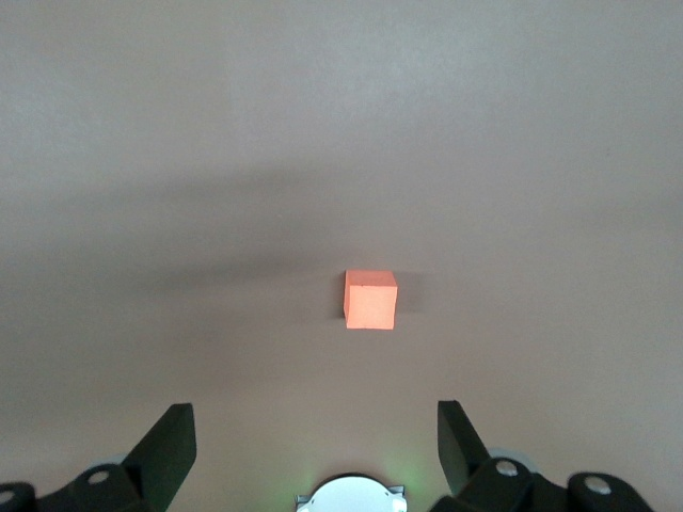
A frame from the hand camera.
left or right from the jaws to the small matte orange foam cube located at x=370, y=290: right
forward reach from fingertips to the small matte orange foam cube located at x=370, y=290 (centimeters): 35
